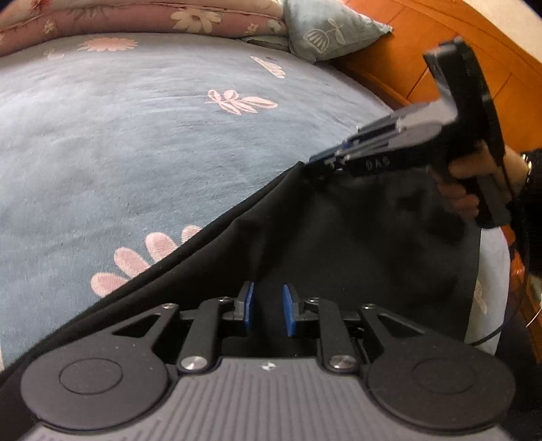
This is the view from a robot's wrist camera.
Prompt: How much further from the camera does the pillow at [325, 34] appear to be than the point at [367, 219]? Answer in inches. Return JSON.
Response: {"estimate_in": 17.3}

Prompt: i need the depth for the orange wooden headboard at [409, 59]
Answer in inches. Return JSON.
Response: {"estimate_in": 26.3}

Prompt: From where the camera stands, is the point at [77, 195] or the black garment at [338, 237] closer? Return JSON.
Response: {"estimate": "point at [77, 195]"}

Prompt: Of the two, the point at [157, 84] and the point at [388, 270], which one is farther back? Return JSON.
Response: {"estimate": "point at [157, 84]"}

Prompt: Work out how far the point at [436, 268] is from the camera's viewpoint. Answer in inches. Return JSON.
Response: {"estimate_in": 9.3}

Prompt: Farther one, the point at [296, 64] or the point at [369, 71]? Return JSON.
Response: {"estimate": "point at [369, 71]"}

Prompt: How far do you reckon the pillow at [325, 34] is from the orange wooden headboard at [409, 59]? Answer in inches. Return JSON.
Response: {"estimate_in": 13.0}

